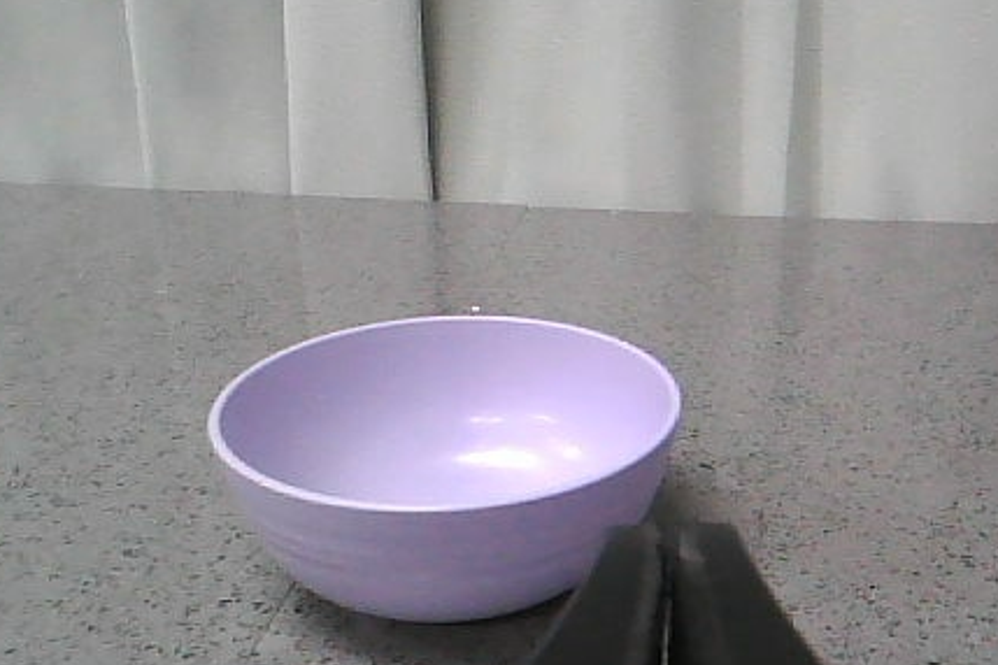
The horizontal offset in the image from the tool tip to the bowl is 74 mm left.
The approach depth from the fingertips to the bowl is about 237 mm.
